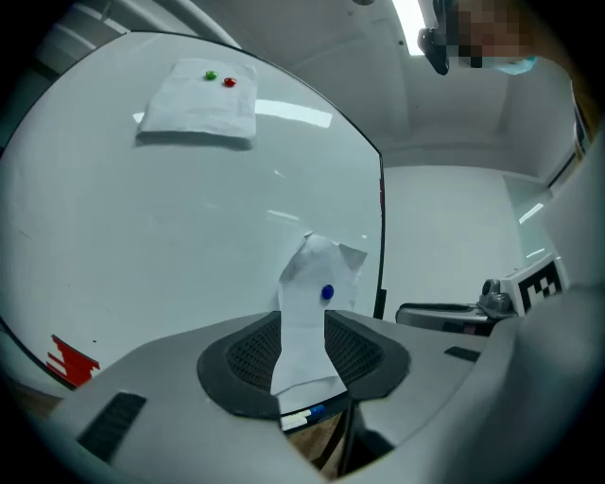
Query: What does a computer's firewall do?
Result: It monitors network traffic and blocks connections that aren't allowed.
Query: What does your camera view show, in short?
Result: It shows a gripper facing a whiteboard that has white sheets fixed to it, with part of a masked person at the upper right.
Query: how far is the sheet at [318, 270] from the spot at [337, 191] in real life
Result: Around 19.2 centimeters
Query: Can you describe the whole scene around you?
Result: My gripper is in front of a large whiteboard with white sheets held up by coloured magnets or pins. Markers rest along the board's lower edge, and a red mark shows at the lower left. To the right are a pale wall, some equipment with a black-and-white square marker, and part of a person wearing a face mask at the top.
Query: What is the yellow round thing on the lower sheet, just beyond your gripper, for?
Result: It's blue, not yellow; it seems to hold the sheet up.
Query: Checking: how far is the sheet at [318, 270] from my camera right now?
Result: Around 26.2 centimeters
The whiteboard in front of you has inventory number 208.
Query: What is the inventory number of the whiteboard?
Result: It's 208.
